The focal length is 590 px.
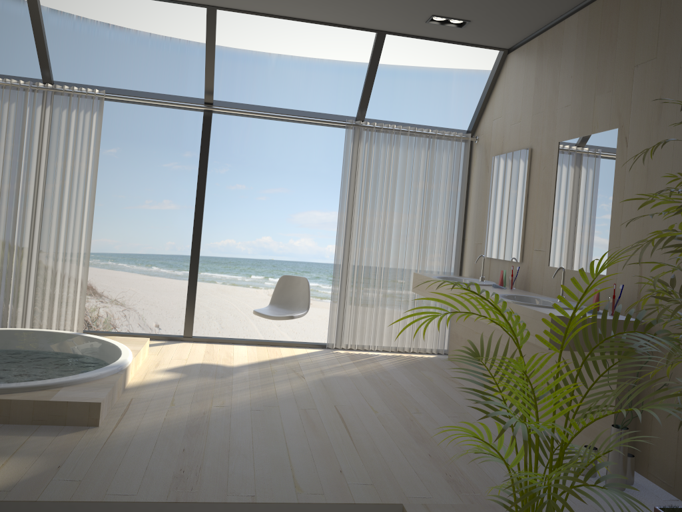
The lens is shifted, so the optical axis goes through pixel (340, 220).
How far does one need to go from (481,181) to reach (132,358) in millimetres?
3275

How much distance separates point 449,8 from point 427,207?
1.88m

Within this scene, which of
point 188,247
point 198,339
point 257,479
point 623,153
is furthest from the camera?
point 188,247

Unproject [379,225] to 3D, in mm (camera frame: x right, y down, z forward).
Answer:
(355, 46, 5379)

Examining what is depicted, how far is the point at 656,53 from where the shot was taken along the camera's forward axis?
125 inches

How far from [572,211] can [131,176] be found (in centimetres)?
1271

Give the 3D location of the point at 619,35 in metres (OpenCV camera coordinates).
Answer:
(1.66, -1.10, 3.51)

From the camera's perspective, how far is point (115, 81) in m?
14.4

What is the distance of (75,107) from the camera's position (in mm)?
4976

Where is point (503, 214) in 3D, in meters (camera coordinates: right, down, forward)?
(1.32, -0.05, 4.79)

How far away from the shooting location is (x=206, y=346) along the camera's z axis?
5093 mm

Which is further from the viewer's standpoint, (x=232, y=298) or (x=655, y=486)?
(x=232, y=298)

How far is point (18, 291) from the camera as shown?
486cm

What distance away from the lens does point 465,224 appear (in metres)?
5.63

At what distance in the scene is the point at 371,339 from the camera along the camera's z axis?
5401 millimetres

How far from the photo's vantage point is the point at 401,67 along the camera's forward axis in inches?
615

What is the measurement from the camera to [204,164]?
5240 millimetres

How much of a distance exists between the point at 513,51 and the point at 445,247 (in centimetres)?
182

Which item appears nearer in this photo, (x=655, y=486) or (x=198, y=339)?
(x=655, y=486)

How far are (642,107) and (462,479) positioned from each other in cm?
219

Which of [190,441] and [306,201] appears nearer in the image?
[190,441]

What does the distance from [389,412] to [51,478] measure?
1968mm

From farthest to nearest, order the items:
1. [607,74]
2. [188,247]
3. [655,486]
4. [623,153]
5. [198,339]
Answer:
[188,247]
[198,339]
[607,74]
[623,153]
[655,486]
